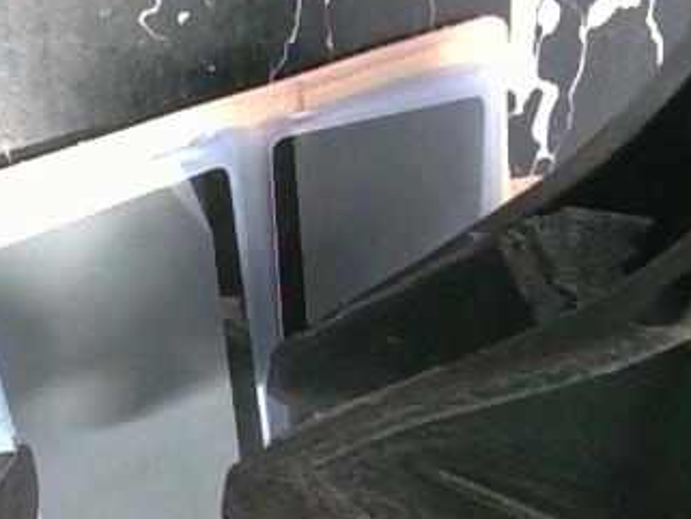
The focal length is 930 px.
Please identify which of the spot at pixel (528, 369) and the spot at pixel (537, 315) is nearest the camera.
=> In the comparison between the spot at pixel (528, 369) and the spot at pixel (537, 315), the closer to the camera is the spot at pixel (528, 369).
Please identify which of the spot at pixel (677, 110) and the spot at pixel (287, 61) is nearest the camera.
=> In the comparison between the spot at pixel (677, 110) and the spot at pixel (287, 61), the closer to the camera is the spot at pixel (677, 110).
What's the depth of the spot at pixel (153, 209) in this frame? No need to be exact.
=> Looking through the camera, the spot at pixel (153, 209) is about 17 cm away.
